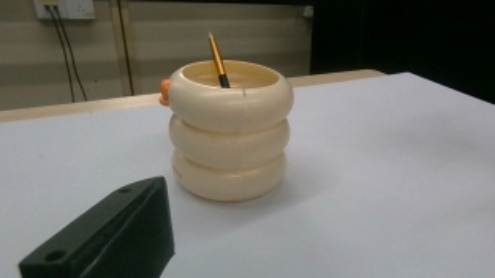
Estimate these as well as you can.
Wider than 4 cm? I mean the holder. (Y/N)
Y
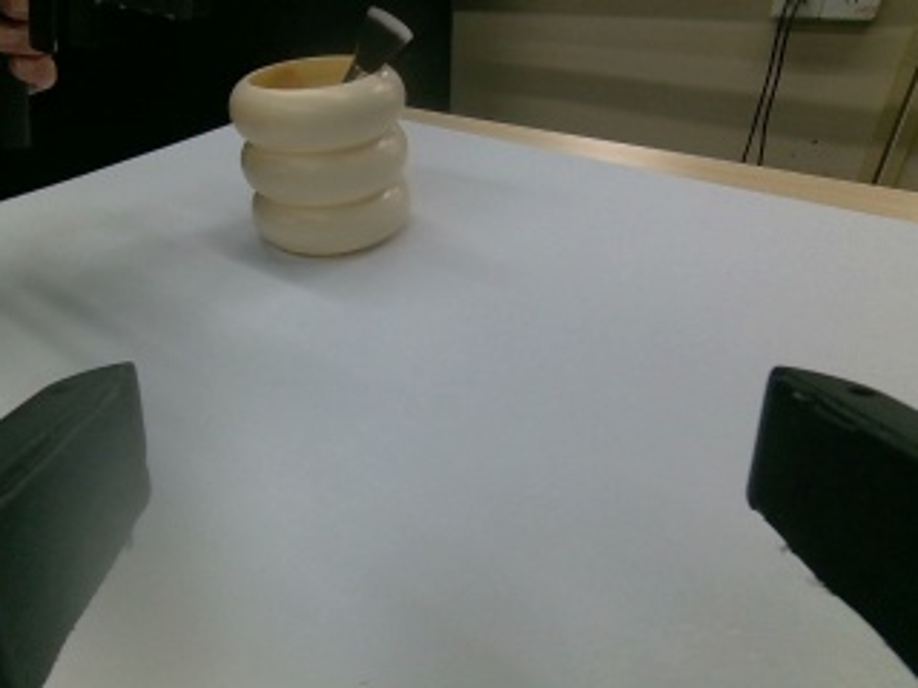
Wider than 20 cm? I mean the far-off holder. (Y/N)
N
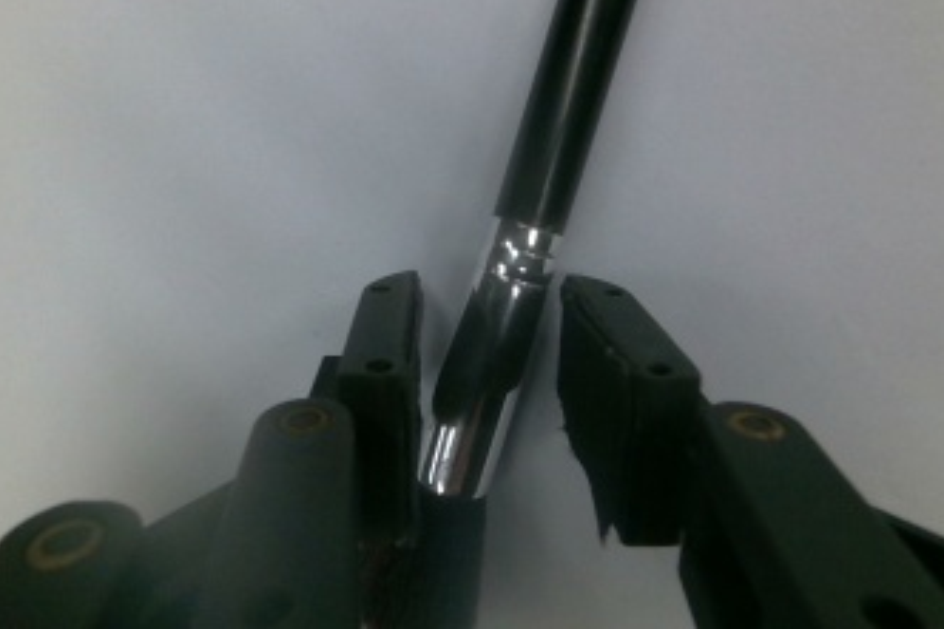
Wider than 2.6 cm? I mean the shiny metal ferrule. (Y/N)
N
